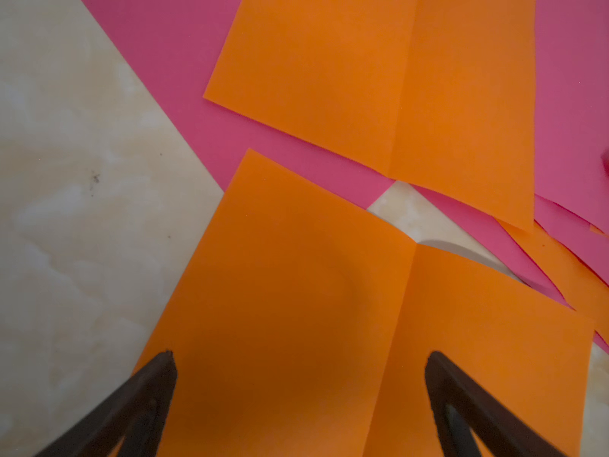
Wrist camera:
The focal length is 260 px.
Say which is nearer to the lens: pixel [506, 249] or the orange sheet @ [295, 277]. orange sheet @ [295, 277]
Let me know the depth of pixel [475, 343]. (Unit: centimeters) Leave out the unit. 12.9
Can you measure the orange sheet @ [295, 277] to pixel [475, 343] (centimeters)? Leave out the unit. 9.5
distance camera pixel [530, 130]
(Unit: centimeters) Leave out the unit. 17.9
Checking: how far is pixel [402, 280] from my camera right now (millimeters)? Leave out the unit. 131
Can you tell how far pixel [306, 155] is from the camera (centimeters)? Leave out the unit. 13.2
